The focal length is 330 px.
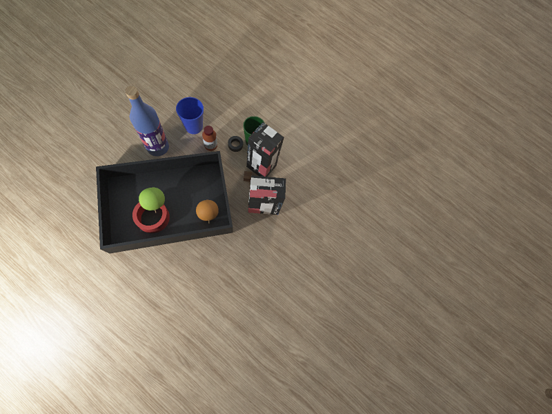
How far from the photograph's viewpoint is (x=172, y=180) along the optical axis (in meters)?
1.10

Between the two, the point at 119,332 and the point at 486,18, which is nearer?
the point at 119,332

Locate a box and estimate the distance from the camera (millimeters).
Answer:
(266, 194), 942 millimeters

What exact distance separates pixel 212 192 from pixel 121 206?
292 mm

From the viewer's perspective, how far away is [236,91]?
123.7 cm

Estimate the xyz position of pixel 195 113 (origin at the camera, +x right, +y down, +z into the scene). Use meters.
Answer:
(-0.281, -0.326, 1.148)

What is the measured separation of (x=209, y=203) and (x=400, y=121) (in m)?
0.81

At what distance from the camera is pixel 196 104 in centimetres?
110.3

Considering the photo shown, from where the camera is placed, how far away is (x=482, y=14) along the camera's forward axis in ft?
4.97

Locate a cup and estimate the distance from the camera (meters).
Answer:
[190,112], 1.141 meters

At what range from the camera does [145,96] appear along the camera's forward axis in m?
1.19

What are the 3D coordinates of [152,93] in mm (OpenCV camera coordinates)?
(-449, -412, 1193)

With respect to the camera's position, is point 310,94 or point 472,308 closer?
point 472,308

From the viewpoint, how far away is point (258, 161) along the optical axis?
1046 mm

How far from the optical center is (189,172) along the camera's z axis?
43.89 inches

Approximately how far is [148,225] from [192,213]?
14.2 centimetres

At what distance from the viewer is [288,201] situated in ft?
3.69

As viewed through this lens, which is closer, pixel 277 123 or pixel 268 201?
pixel 268 201

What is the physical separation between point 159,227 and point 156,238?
0.05 metres
